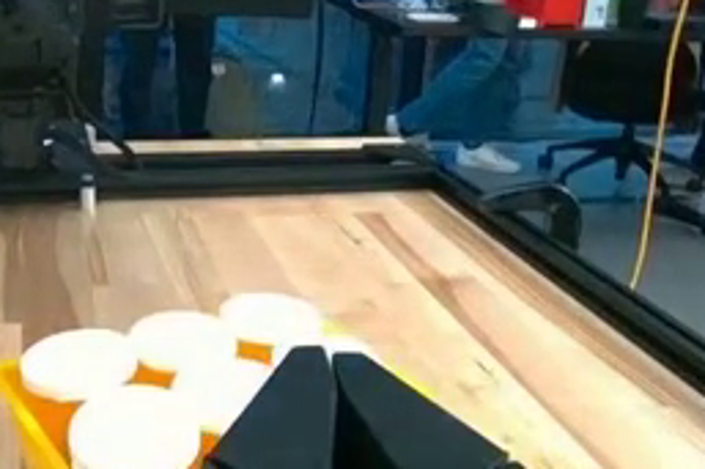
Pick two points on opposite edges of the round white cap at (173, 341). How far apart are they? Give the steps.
Real size ≈ 4.2 cm
Edges: (133, 341), (234, 341)
Size in pixels = 234 - 133 = 101 px
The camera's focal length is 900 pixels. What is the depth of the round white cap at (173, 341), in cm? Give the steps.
Depth = focal length · real size / size in pixels = 900 · 4.2 / 101 = 37.4 cm
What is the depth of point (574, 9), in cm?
247.7
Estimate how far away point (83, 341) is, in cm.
36.6
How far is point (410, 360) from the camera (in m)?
0.513
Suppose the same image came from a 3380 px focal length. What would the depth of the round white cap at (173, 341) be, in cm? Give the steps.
Depth = focal length · real size / size in pixels = 3380 · 4.2 / 101 = 140.6 cm
